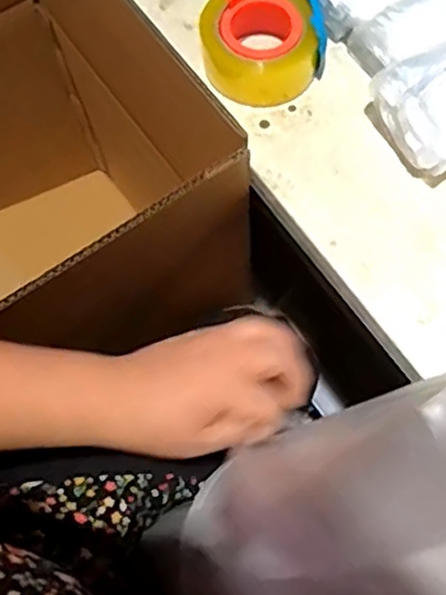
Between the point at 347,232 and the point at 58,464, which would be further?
the point at 347,232

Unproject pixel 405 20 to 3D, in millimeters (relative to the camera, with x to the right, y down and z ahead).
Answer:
(166, -253, 577)

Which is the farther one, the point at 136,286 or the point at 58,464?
the point at 136,286

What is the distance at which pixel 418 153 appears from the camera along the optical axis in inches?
21.40

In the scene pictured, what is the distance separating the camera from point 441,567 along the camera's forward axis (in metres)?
0.261

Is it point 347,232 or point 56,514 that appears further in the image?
point 347,232

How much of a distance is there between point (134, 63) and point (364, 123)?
222 millimetres

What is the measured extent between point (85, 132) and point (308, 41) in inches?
25.55

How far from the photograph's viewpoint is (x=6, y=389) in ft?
1.306

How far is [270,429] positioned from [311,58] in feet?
1.092

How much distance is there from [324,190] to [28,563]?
384mm

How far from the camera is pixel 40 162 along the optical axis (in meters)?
1.144

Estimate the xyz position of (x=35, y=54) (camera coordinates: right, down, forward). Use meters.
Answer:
(-0.259, -0.341, 0.935)

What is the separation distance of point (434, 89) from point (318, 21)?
125 mm

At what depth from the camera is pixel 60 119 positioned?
3.565 feet

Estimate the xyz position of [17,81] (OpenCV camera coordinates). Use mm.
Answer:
(-292, -312, 967)

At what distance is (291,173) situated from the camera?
0.580m

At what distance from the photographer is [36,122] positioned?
1066 mm

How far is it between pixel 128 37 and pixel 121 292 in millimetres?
227

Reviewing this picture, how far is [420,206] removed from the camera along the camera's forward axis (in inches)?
21.90

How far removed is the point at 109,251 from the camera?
1.658ft
